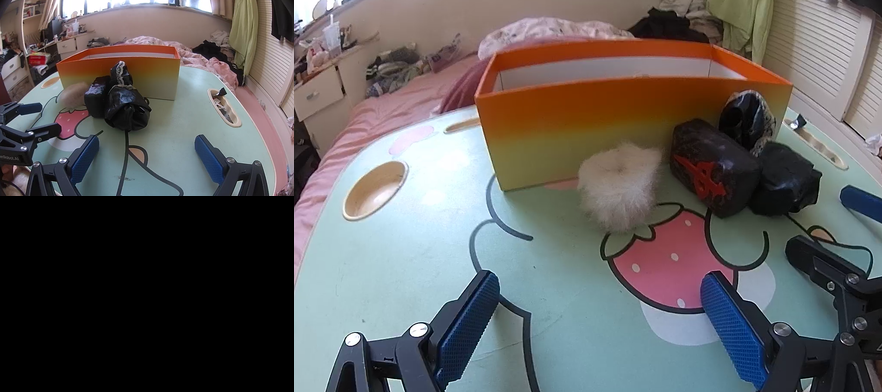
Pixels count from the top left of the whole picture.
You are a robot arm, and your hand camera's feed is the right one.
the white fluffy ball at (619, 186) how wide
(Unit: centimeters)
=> 4.2cm
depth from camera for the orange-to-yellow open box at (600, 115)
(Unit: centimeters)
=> 14.6cm
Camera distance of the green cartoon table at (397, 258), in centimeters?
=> 13.0cm
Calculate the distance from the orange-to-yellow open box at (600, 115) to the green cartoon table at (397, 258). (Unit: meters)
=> 0.153m
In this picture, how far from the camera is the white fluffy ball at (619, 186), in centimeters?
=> 13.3cm
